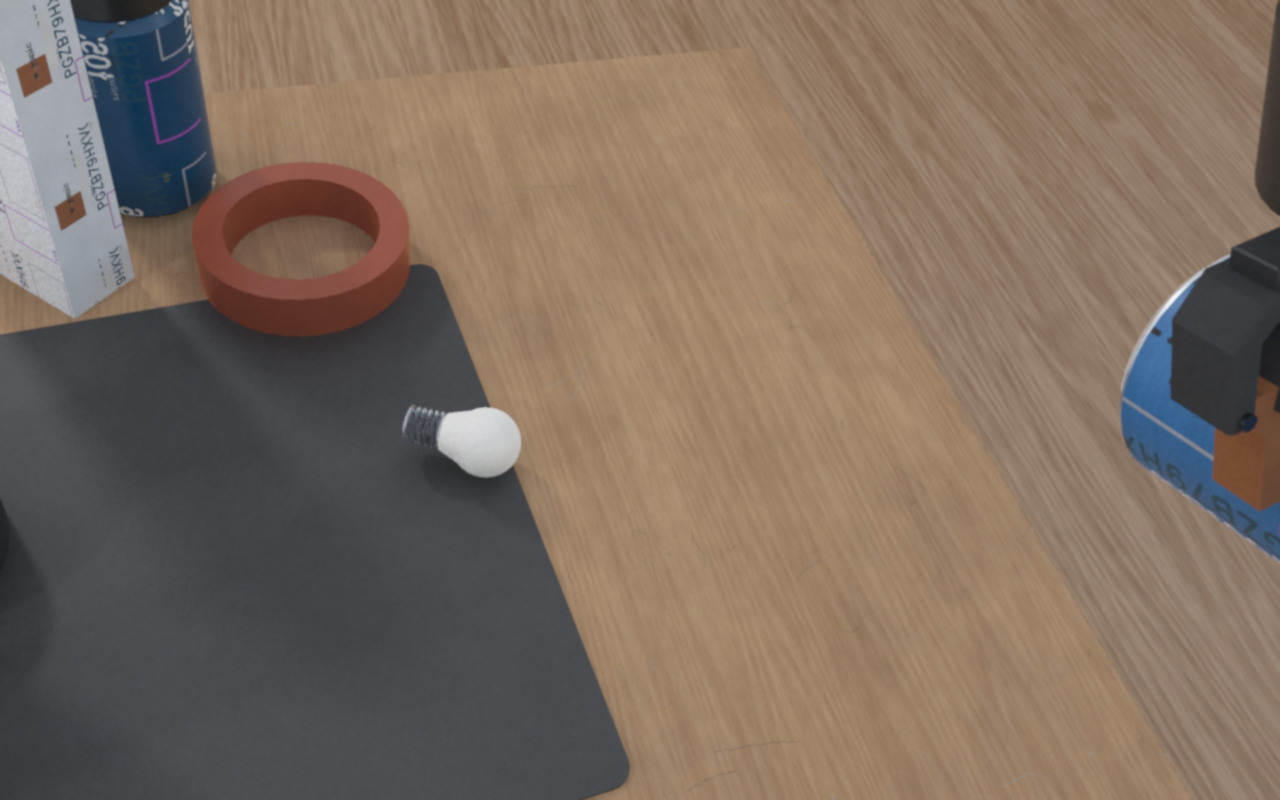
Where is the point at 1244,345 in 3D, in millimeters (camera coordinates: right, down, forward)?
(133, -12, 305)

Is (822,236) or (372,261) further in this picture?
(822,236)

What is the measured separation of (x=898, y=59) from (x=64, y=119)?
193.9 cm

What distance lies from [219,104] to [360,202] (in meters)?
0.139

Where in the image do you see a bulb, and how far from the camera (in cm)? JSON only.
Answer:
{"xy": [467, 437], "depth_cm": 59.6}

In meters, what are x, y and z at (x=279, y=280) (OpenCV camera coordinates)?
(-0.171, -0.057, 0.654)

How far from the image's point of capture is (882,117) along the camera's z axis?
2.230 meters

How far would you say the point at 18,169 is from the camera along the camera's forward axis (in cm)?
60.0

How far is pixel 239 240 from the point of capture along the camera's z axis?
0.705 meters

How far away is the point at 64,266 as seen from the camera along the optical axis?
25.07 inches

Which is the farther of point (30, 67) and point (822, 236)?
point (822, 236)

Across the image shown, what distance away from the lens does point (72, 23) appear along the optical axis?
57.6 cm

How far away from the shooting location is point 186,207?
712mm

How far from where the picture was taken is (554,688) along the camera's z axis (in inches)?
21.50

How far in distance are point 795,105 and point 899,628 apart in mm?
1750

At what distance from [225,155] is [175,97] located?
0.286 ft

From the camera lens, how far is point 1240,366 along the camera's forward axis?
12.10 inches

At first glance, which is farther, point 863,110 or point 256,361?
point 863,110
